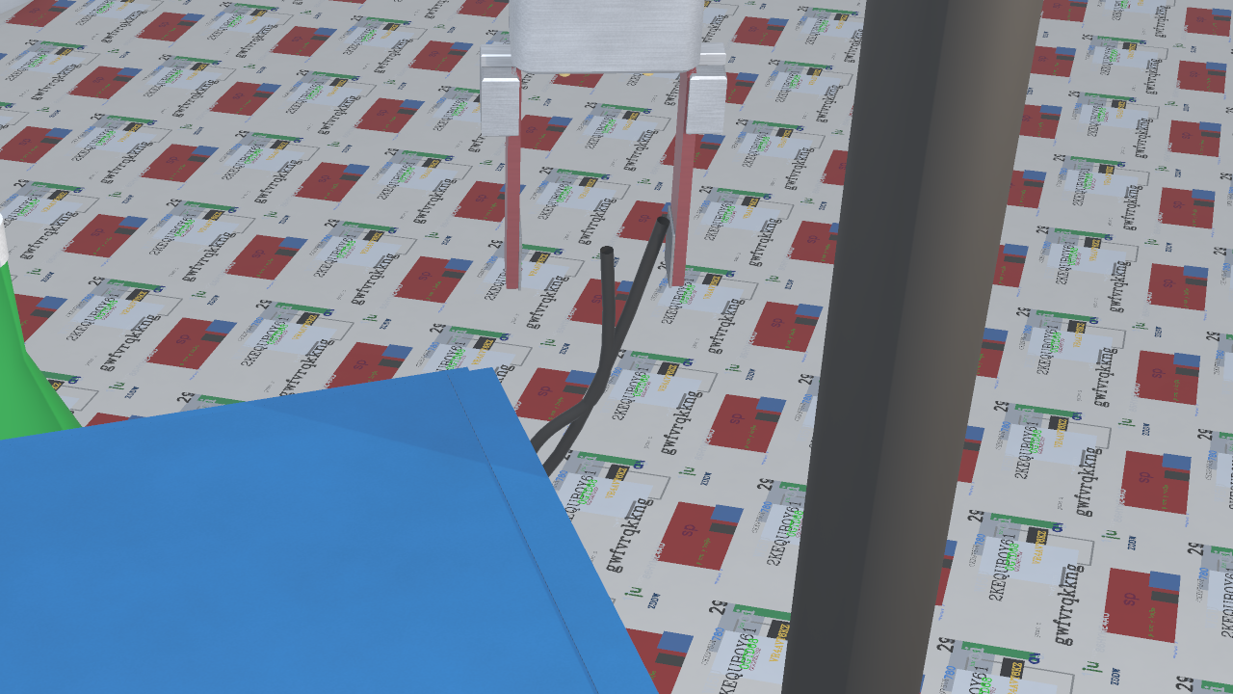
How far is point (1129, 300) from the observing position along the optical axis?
11.078 ft

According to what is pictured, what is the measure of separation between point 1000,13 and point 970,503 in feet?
7.88

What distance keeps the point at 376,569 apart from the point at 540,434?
390 mm

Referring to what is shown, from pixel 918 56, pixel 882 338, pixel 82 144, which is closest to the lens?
pixel 918 56

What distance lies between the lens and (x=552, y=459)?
1056 millimetres

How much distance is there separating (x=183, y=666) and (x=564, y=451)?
1.465 feet

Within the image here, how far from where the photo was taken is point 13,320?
914mm

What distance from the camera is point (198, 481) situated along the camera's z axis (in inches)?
27.46

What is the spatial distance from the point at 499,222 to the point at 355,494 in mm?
2924

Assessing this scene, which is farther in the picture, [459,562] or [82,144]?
[82,144]

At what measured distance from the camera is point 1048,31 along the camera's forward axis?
14.107ft

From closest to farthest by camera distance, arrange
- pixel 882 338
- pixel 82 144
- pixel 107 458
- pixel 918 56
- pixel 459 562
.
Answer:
pixel 918 56
pixel 882 338
pixel 459 562
pixel 107 458
pixel 82 144

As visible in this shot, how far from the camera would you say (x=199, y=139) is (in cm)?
387.6

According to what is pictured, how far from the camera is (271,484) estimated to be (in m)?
0.70

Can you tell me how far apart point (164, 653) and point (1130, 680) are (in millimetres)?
2119

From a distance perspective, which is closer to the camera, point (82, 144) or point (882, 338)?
point (882, 338)

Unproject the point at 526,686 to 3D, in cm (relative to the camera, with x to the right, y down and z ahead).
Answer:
(-2.5, 9.3, 61.0)

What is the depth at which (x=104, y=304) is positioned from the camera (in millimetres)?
3368

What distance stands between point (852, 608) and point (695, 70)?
1.011 ft

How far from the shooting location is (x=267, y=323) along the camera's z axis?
3317 millimetres

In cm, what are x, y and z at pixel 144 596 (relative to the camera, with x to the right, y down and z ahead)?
(-13.7, 7.3, 64.6)

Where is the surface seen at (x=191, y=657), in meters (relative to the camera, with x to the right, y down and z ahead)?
(-0.119, 0.087, 0.621)
